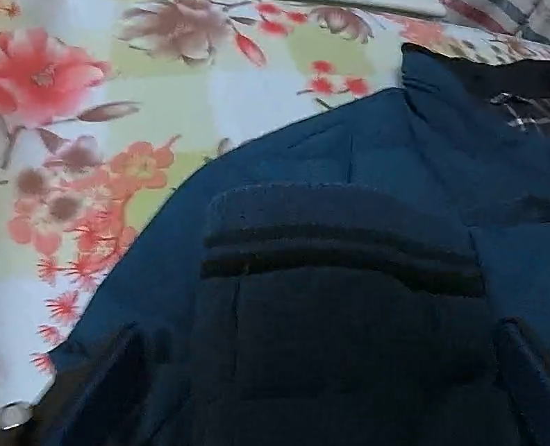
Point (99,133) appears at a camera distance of 0.198 meters.
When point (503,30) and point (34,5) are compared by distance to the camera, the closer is point (34,5).
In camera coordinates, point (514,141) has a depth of 0.234 meters.
